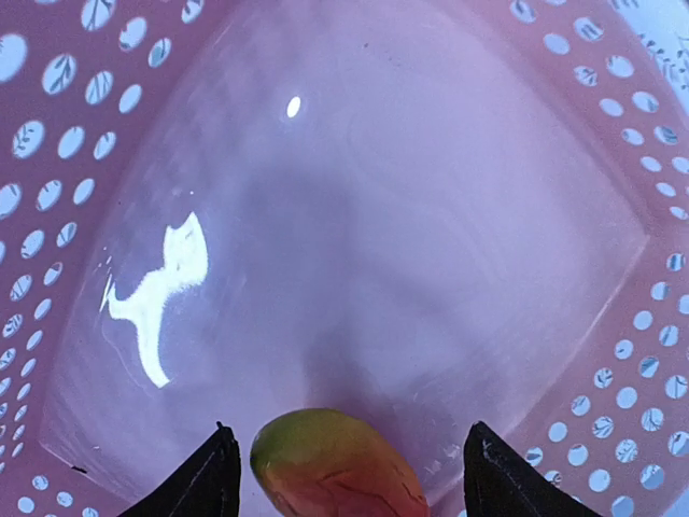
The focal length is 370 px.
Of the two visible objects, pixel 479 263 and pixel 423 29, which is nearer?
pixel 423 29

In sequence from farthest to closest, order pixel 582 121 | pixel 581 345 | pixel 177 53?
pixel 581 345 > pixel 582 121 > pixel 177 53

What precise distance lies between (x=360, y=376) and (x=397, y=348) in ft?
0.058

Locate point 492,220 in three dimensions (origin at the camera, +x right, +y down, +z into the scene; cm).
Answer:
(5.1, -1.3, 12.1)

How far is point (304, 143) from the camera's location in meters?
0.110

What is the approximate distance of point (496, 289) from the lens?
0.128 m

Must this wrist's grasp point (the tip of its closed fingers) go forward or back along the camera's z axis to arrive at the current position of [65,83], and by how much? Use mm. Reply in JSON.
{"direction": "back", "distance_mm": 35}

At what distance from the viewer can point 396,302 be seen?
125 millimetres

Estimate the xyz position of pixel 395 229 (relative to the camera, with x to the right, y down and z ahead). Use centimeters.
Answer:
(1.6, -0.9, 11.9)

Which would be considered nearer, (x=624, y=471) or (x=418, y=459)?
(x=624, y=471)

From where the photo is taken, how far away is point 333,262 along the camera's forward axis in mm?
119

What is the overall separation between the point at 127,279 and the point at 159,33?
0.268ft

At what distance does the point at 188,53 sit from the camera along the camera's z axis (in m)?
0.093

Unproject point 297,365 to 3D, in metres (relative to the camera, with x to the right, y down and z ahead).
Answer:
(-0.017, 0.039, 0.127)

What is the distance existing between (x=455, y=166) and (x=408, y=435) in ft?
0.356

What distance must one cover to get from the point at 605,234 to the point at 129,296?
0.615 ft

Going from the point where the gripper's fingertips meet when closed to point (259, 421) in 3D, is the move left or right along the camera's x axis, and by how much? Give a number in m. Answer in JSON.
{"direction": "left", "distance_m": 0.035}

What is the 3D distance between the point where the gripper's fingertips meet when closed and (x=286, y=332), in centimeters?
4.6

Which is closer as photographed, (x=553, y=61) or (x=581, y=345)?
(x=553, y=61)

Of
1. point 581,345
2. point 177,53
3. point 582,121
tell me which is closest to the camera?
point 177,53

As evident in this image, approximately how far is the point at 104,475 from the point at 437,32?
239 mm

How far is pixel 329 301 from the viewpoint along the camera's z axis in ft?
0.402

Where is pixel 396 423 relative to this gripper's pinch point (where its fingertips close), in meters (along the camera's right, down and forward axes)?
(0.019, 0.016, 0.045)

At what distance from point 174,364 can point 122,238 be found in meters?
0.050

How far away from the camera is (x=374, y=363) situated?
13.0 cm

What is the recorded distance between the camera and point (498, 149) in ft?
0.379

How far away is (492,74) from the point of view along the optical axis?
4.28 inches
